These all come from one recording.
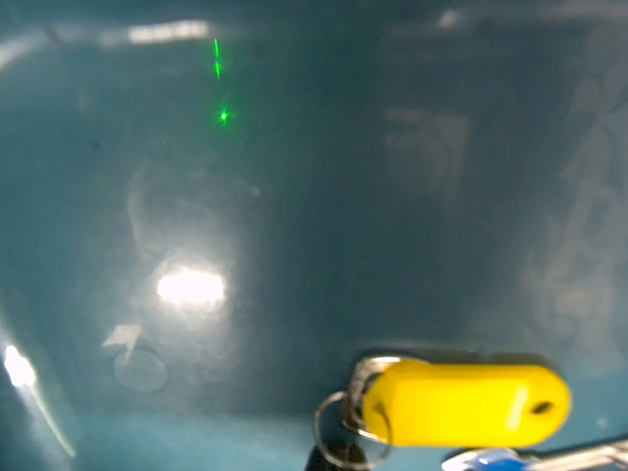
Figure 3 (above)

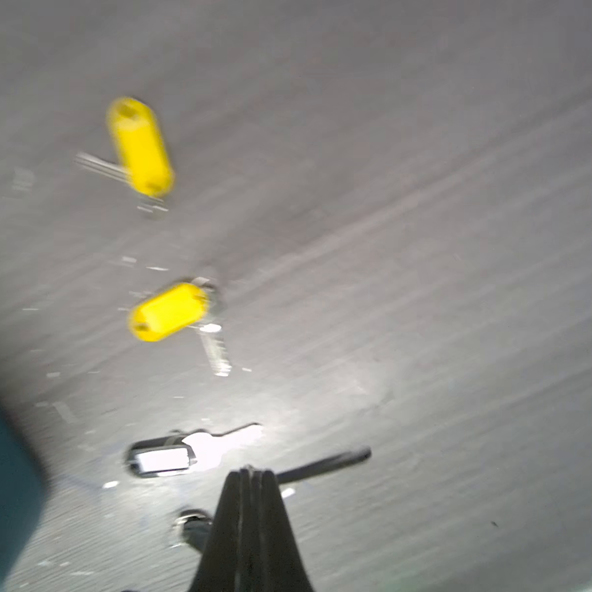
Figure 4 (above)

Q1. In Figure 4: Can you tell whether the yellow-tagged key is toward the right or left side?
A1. Left

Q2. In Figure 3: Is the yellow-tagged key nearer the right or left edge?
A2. Right

